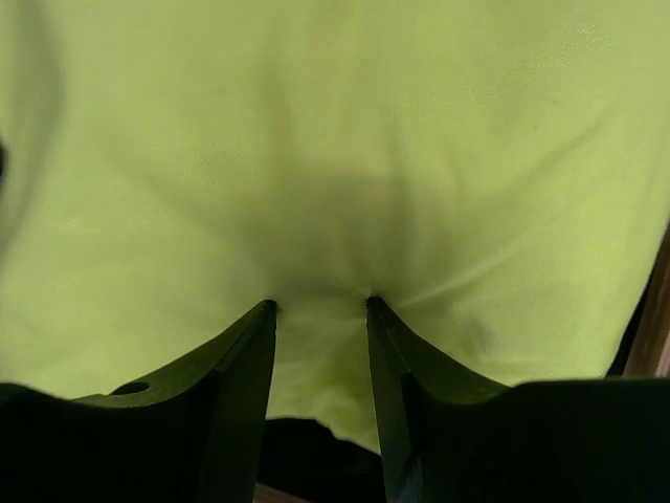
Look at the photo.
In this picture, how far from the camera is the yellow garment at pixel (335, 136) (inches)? 4.9 in.
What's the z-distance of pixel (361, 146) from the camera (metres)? 0.124 m.
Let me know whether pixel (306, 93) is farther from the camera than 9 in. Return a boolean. False
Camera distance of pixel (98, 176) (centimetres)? 13.4 cm.
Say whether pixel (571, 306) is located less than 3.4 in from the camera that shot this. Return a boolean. False
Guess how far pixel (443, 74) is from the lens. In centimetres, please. 11.4 cm.
